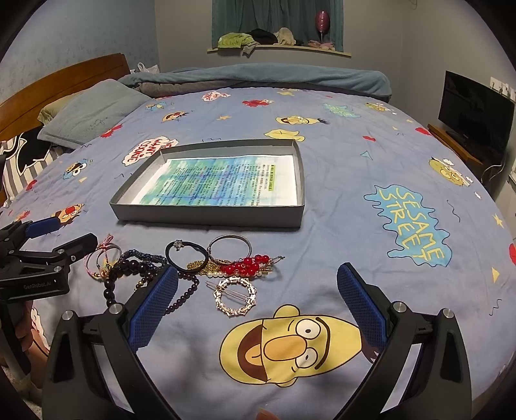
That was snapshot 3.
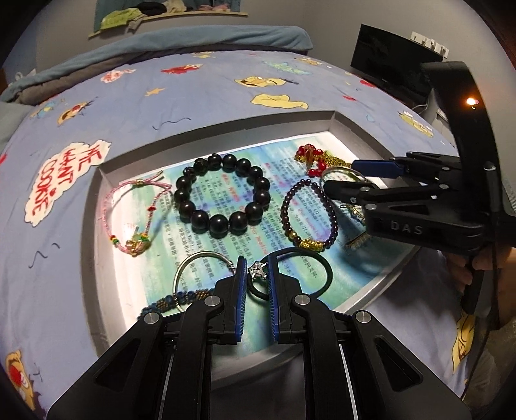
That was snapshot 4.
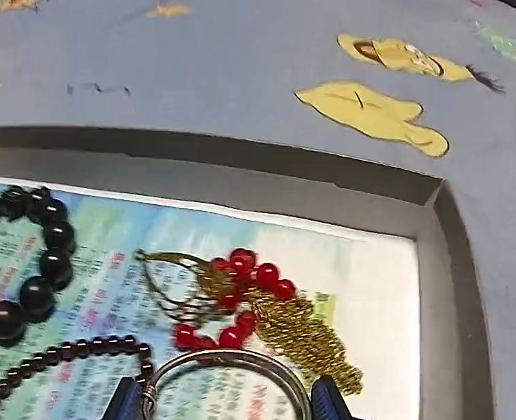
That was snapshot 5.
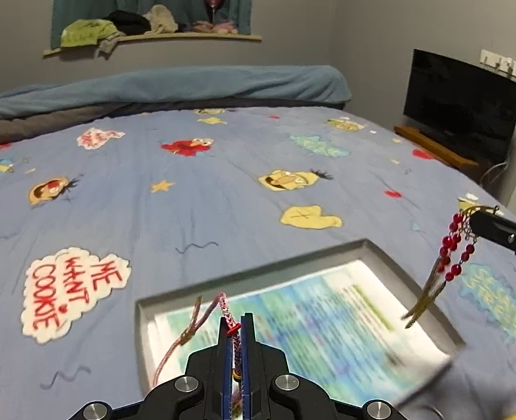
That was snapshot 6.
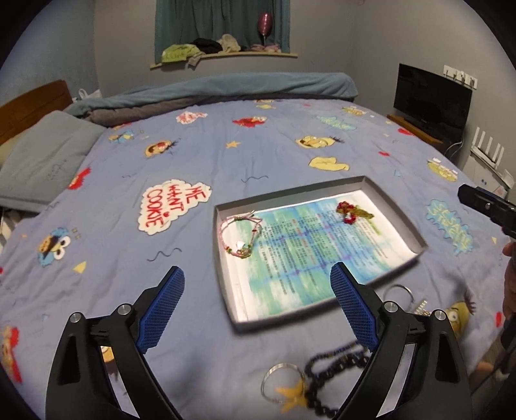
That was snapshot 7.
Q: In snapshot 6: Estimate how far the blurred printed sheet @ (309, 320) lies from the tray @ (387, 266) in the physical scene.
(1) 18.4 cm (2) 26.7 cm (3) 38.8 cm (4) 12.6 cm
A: 4
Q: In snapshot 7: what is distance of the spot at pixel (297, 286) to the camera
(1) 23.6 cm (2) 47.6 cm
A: 1
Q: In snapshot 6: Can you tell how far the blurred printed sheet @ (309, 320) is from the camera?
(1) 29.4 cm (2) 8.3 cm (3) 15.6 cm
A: 1
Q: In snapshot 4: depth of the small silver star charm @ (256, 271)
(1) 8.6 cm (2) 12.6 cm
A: 2
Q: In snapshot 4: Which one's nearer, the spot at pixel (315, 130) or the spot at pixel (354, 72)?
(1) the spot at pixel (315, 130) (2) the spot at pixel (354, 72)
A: 1
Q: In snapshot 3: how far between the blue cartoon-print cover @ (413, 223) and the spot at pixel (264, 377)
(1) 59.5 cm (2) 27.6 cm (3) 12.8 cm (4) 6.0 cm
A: 2
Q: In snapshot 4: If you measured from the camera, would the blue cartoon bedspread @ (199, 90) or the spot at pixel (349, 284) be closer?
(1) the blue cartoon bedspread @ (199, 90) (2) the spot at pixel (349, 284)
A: 2
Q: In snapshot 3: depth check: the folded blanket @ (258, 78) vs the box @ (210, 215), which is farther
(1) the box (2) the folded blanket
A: 2
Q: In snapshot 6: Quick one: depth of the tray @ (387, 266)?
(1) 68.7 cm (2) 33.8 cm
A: 2
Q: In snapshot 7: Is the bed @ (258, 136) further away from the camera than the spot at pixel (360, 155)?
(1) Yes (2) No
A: 1
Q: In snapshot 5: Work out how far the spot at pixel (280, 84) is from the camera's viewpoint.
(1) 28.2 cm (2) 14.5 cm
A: 1
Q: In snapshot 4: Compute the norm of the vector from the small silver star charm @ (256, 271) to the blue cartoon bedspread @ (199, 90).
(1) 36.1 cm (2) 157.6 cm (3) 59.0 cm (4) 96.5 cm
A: 1
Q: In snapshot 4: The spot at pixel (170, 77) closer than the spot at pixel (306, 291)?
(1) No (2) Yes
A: 1
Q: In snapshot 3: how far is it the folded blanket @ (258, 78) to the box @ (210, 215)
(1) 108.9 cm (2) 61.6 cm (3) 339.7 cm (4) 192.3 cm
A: 1
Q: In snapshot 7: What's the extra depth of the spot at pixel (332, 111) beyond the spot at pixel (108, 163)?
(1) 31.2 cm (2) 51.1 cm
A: 1
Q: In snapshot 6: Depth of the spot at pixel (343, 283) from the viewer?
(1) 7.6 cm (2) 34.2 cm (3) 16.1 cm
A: 2
